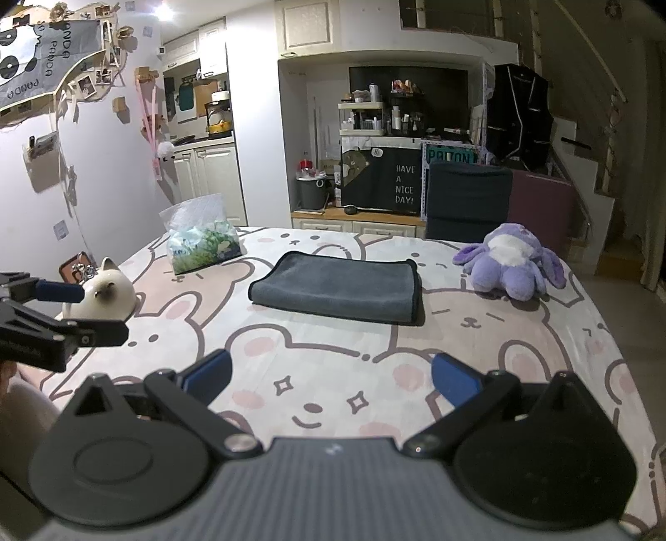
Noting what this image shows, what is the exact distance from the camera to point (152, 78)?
92.3 cm

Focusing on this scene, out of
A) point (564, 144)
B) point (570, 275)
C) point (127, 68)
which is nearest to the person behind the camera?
point (570, 275)

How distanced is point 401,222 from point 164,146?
1.69 meters

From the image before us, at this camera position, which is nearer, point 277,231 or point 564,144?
point 277,231

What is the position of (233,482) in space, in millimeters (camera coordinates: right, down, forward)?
(-17, 35, 44)

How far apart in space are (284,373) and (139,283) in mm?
482

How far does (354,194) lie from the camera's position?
2337mm

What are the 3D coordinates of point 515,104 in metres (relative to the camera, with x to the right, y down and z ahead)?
(1.170, -1.143, 1.491)

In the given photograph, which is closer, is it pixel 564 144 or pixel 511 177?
pixel 511 177

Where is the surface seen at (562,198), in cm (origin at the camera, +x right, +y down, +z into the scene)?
(149.1, -54.4, 154.5)

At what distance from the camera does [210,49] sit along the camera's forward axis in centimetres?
184.9

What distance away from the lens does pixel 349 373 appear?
41.3cm

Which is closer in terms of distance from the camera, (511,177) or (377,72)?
(511,177)

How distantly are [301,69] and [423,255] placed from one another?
7.530 ft

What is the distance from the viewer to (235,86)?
1.98 metres

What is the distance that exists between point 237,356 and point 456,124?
7.938 ft

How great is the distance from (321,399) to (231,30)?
2599 millimetres

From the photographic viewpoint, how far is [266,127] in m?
2.12

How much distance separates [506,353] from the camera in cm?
41.5

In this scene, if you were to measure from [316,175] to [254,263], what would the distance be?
1853 mm

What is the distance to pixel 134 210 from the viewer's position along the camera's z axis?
107.5 centimetres

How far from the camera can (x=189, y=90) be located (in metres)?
2.54

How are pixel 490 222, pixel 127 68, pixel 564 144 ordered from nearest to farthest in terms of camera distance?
pixel 127 68 < pixel 490 222 < pixel 564 144
